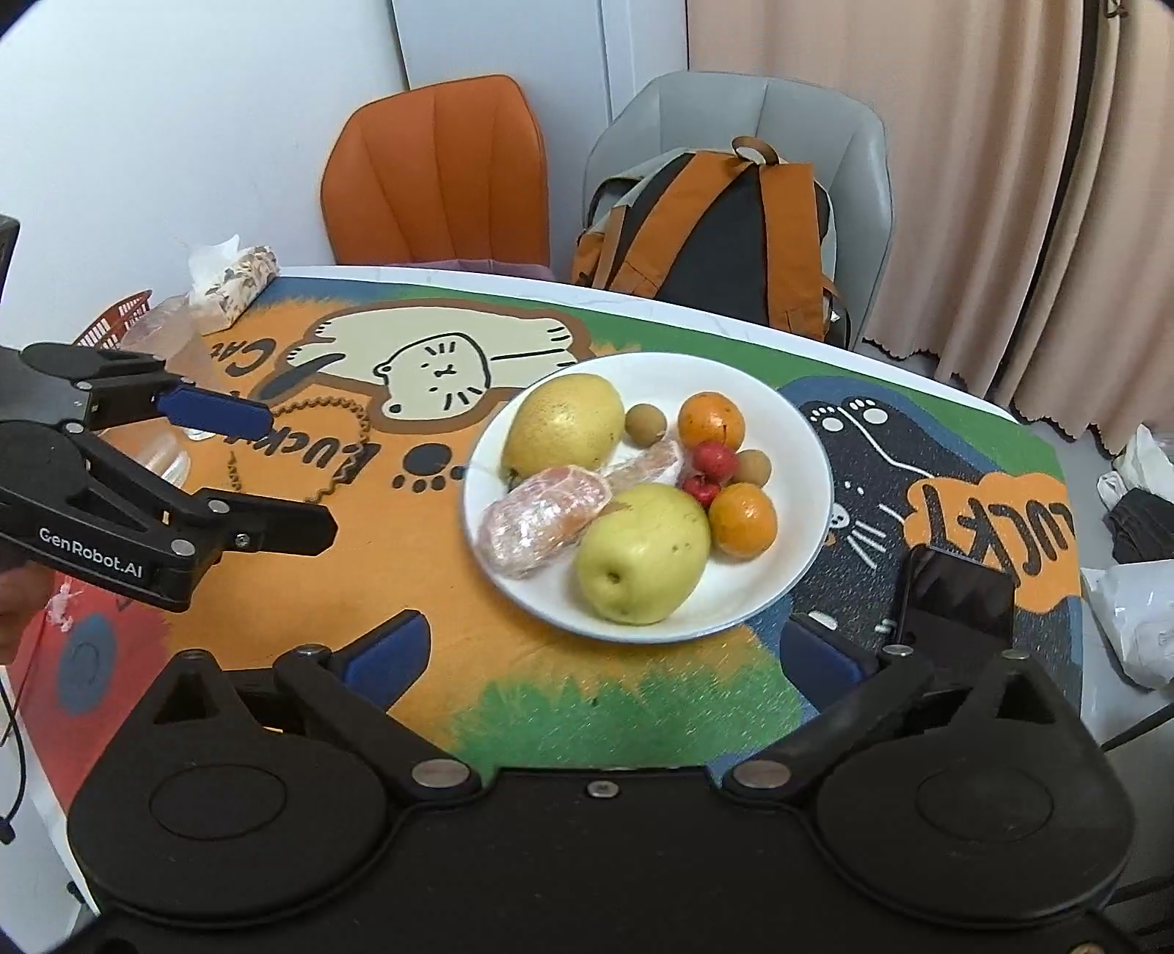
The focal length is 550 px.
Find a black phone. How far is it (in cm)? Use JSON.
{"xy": [960, 604], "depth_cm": 25.9}
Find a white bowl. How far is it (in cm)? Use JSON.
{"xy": [731, 591], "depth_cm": 27.1}
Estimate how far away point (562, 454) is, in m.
0.300
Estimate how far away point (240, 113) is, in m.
0.655
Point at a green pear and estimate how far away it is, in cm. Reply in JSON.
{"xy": [642, 558], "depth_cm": 23.7}
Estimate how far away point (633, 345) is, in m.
0.444
